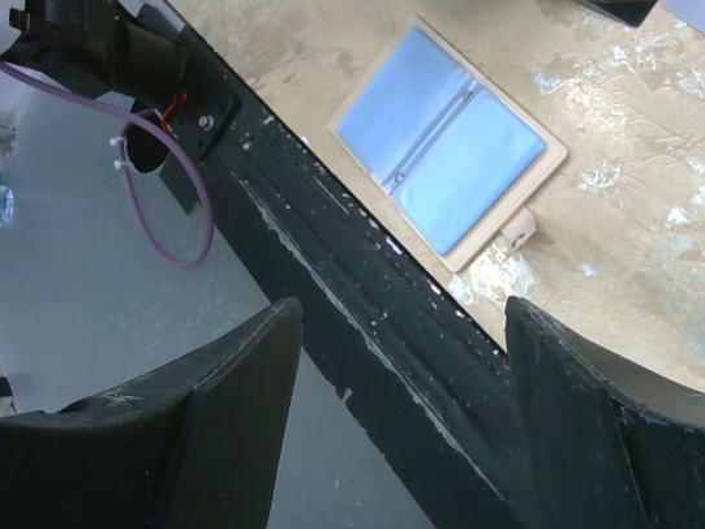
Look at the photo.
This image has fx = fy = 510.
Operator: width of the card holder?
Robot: ~10.0 centimeters
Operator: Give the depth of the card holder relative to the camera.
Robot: ~33.1 centimeters
